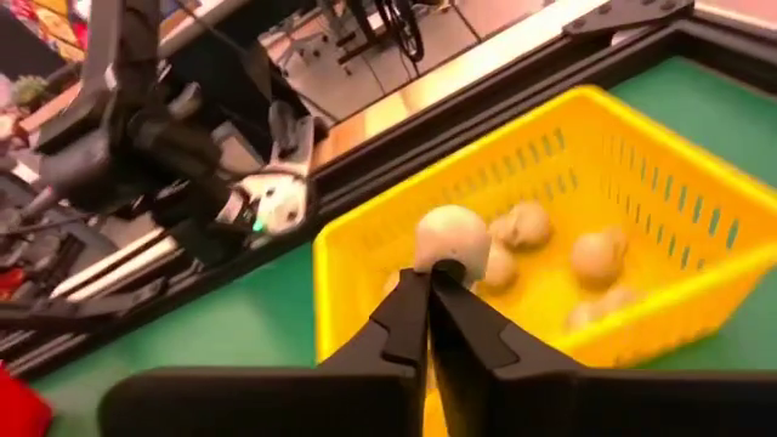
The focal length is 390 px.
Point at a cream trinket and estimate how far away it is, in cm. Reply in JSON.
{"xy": [449, 238], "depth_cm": 9.9}
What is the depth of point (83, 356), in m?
0.361
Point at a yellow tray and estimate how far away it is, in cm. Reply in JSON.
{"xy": [366, 285], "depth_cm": 19.9}
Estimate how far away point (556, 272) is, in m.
0.185
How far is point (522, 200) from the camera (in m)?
0.205
